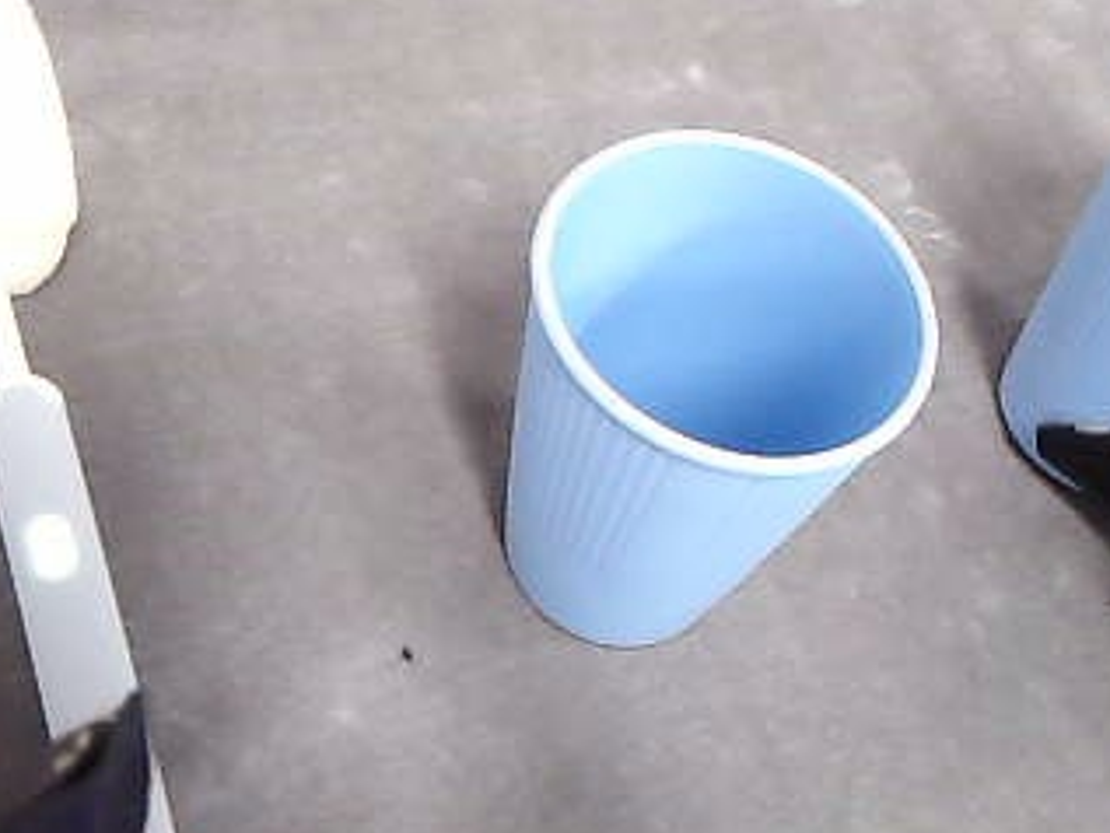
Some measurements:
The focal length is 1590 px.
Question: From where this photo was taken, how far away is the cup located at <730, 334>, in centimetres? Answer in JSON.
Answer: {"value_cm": 37.6}

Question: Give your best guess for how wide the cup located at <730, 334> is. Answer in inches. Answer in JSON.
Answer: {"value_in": 4.3}

